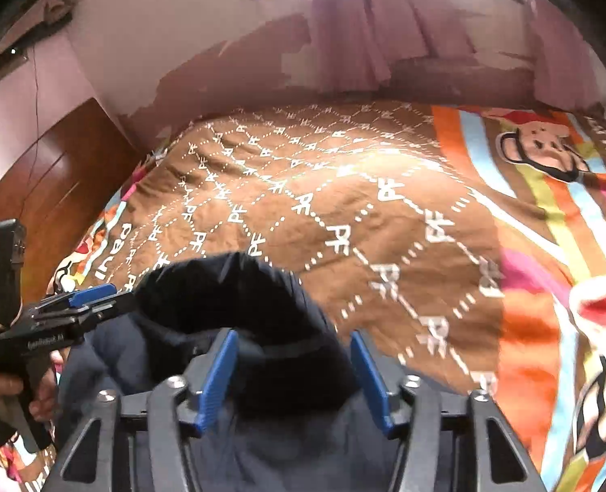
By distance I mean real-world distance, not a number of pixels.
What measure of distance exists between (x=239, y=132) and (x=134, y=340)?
541 mm

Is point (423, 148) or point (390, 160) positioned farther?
point (423, 148)

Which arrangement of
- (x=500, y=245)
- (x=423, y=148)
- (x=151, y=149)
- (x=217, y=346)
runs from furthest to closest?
(x=151, y=149) → (x=423, y=148) → (x=500, y=245) → (x=217, y=346)

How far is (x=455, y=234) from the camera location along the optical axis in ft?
0.67

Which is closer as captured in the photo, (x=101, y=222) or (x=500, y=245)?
(x=500, y=245)

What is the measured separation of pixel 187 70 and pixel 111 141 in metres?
0.50

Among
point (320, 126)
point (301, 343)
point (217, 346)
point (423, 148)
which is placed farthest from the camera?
point (320, 126)

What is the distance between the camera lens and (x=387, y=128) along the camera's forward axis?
48.7cm

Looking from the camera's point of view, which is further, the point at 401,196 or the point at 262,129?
the point at 262,129

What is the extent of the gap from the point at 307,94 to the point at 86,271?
85.9 cm

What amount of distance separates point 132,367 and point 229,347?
0.23 meters

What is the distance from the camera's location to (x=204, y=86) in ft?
2.46

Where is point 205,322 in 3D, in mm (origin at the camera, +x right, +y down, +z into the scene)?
(-100, 78, 234)

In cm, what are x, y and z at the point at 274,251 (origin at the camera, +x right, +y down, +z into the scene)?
(-3.3, 0.7, 28.8)

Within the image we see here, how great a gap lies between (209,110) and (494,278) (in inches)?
40.32

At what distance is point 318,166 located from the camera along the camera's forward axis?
361 millimetres

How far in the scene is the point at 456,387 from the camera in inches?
5.75

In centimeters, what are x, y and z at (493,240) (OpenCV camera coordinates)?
(18.2, -1.0, 18.7)

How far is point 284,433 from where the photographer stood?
6.19 inches

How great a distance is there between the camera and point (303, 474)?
124mm

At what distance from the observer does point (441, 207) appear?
22.0cm

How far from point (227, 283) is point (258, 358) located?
100 millimetres

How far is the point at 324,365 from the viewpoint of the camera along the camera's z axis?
0.15m
